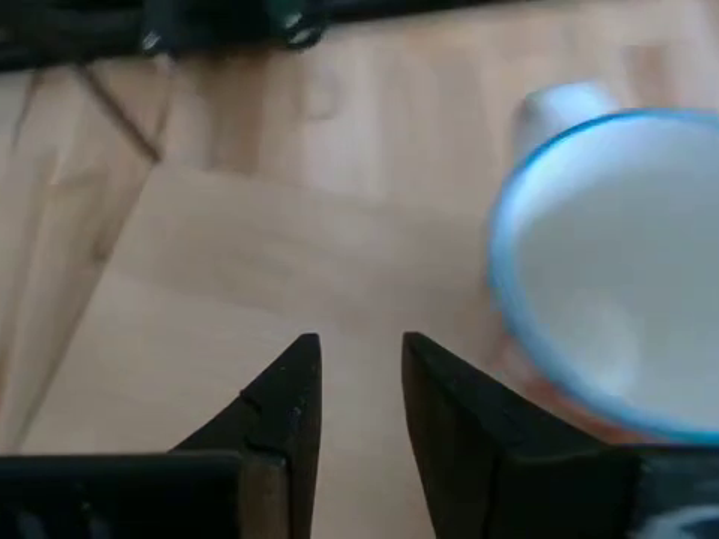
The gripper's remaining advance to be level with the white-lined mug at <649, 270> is 1.3 cm.
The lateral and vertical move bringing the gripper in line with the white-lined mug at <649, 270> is 6.8 cm to the right and 1.5 cm up.
